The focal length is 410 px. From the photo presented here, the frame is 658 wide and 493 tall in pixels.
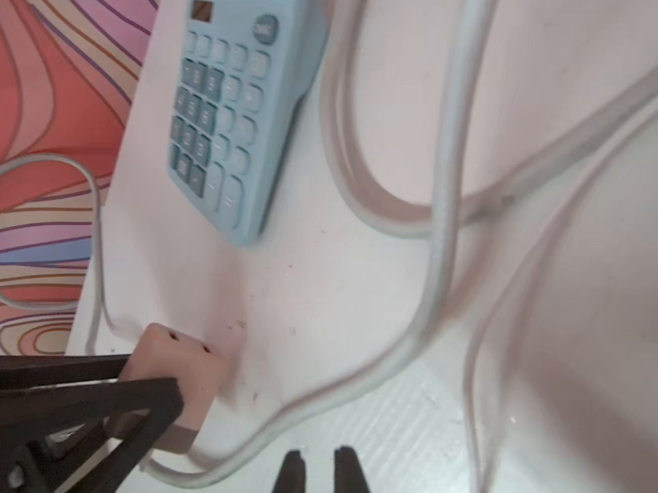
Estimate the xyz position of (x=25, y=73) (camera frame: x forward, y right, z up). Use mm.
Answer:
(382, -287, 153)

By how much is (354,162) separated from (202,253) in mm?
132

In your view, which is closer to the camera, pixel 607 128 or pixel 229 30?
pixel 607 128

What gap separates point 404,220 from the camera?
0.479 feet

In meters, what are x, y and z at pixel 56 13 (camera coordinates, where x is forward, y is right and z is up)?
(0.374, -0.252, 0.201)

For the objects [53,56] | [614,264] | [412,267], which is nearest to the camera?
[614,264]

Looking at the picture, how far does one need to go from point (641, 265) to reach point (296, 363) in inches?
5.14

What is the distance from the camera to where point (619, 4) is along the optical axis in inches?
4.11

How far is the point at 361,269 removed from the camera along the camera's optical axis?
6.33 inches

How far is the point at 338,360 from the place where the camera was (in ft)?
0.543

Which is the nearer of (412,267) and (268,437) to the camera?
(412,267)

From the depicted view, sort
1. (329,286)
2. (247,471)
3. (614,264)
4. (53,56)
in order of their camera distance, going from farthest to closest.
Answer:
1. (53,56)
2. (247,471)
3. (329,286)
4. (614,264)

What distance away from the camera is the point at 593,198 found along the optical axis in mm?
106

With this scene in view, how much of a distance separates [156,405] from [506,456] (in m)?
0.141

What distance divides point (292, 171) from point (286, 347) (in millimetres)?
78

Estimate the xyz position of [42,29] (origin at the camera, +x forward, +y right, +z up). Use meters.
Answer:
(0.374, -0.265, 0.187)

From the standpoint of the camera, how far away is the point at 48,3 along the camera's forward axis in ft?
1.202

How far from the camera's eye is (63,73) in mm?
399

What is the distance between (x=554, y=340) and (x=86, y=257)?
0.530 metres

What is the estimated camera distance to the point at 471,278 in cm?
12.9

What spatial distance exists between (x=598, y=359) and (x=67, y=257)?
0.543m

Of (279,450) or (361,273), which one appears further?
(279,450)

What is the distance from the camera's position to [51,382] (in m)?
0.192
